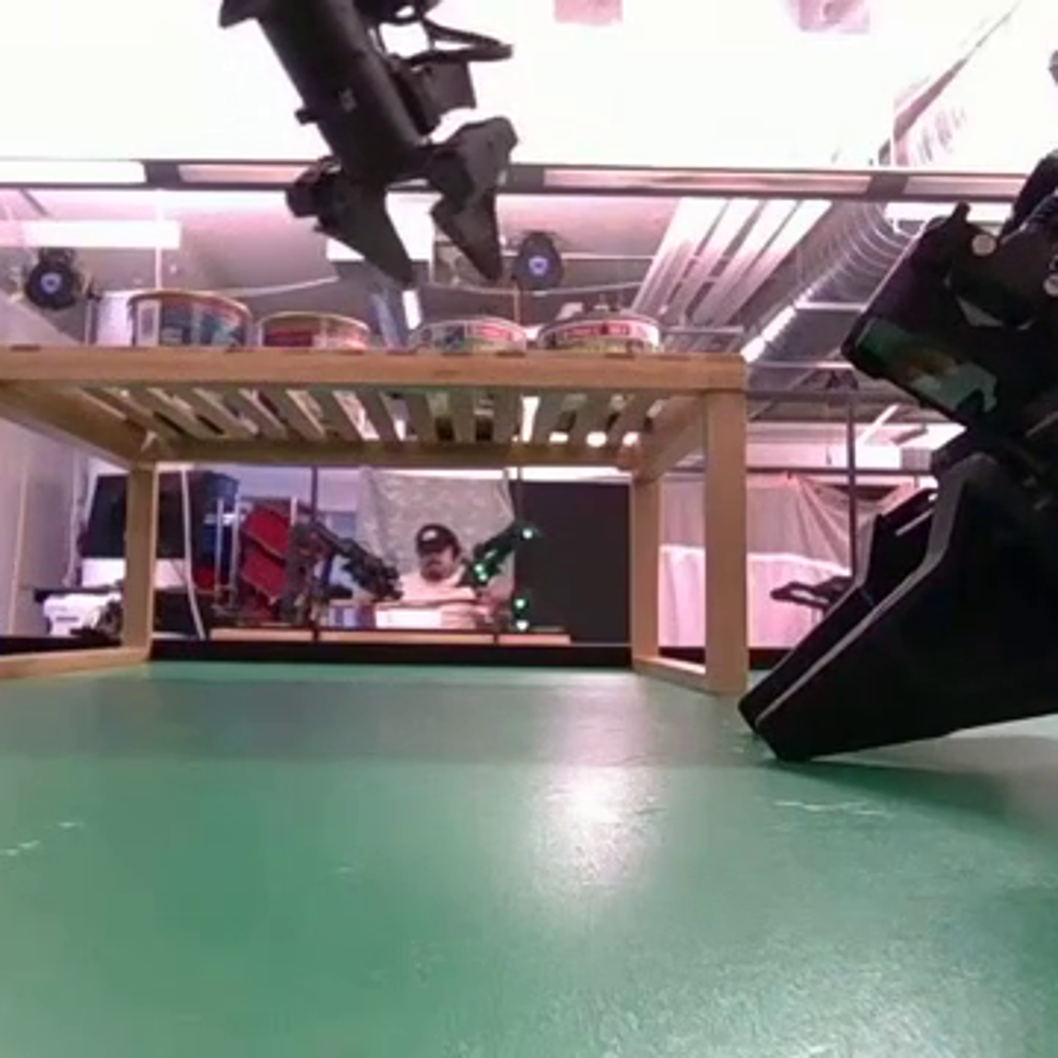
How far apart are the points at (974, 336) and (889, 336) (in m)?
0.025
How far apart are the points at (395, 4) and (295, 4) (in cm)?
7.3
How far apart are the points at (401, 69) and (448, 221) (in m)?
0.097
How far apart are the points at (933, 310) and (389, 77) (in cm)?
43.1
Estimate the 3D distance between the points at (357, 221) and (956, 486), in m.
0.528
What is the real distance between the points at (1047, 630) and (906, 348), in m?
0.087
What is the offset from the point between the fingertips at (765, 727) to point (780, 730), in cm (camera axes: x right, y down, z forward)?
-0.6, -0.6, -3.3
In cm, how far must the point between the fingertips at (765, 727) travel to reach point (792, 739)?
3.4
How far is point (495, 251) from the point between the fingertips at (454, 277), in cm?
5.1
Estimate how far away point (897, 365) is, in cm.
27.1
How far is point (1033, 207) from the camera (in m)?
0.220
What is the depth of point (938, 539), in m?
0.218
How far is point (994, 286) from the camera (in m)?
0.219
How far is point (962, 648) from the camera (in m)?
0.211
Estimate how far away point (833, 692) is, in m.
0.220
